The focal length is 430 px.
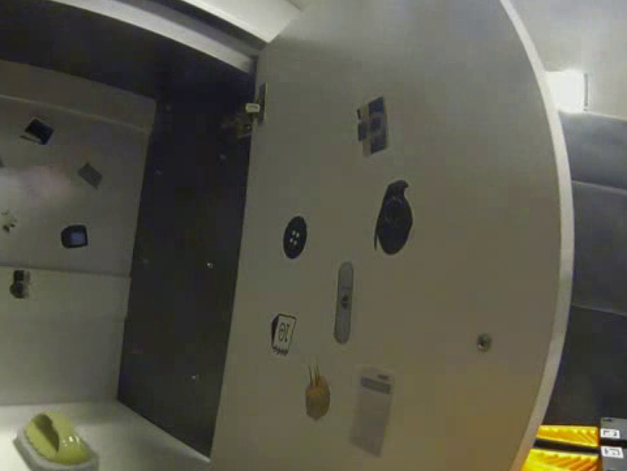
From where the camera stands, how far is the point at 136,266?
2.037 ft

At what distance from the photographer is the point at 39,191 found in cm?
52.1

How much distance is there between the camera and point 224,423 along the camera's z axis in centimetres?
40.6

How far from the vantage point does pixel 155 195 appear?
618 mm

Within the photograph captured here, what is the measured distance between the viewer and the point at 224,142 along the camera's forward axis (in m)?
0.534

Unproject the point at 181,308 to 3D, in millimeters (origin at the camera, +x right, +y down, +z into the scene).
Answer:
(-175, 110, 528)

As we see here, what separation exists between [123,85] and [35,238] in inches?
12.59

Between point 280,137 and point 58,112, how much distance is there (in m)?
0.380

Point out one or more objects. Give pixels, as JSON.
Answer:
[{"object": "cabinet door", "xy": [396, 262]}]

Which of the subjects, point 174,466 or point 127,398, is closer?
point 174,466

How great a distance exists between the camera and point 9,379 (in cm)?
45.3

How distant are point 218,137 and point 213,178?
0.065m

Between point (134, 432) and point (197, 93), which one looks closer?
point (134, 432)

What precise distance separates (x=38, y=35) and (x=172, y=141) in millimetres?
279

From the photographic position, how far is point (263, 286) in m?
0.418

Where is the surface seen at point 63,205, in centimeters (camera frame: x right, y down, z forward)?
(-37.0, -6.5, 55.0)

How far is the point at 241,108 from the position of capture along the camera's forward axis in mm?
515

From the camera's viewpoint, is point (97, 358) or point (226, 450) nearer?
point (226, 450)
